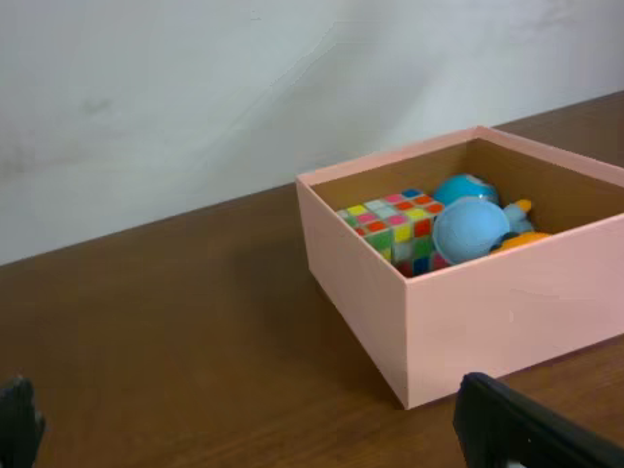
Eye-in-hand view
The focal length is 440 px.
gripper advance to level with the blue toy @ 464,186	30.0 centimeters
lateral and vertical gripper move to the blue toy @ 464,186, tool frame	right by 19.0 centimeters, then down by 5.3 centimeters
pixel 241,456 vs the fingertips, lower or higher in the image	lower
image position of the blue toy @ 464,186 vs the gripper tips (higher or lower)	higher
